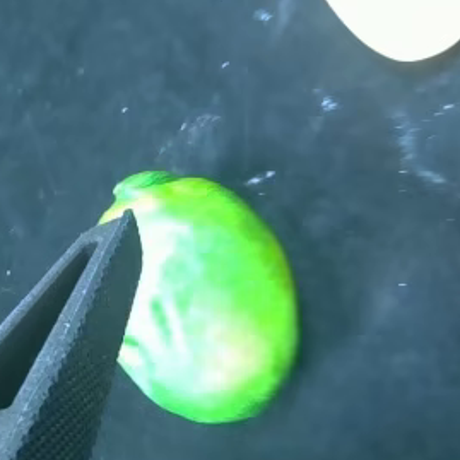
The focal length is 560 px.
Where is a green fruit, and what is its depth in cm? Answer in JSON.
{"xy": [206, 356], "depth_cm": 15.7}
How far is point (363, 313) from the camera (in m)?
0.212
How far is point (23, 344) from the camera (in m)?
0.088
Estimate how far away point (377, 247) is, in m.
0.206
